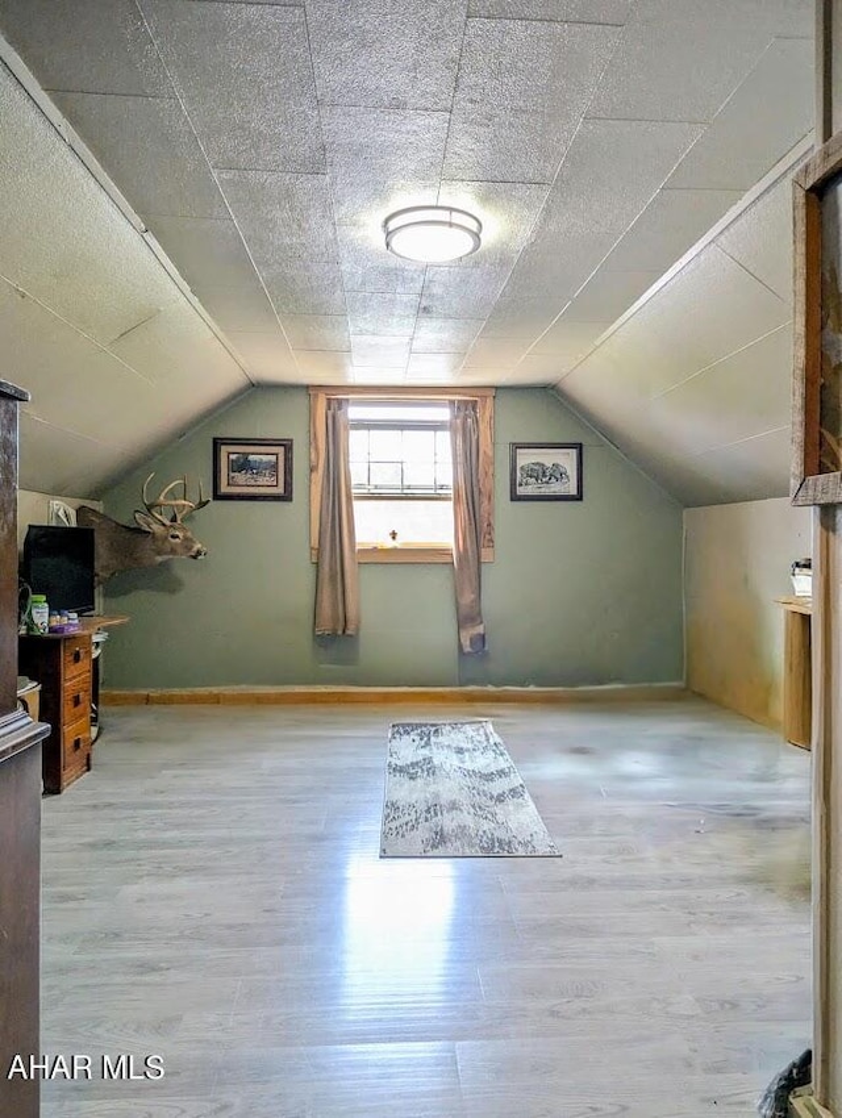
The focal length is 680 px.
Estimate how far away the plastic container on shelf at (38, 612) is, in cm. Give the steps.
Edges: (39, 594), (39, 634)
Real size ≈ 20.1 cm
Apparent size = 634 − 594 = 40 px
Distance = focal length × real size ÷ apparent size = 680 × 20.1 ÷ 40 = 341.7 cm
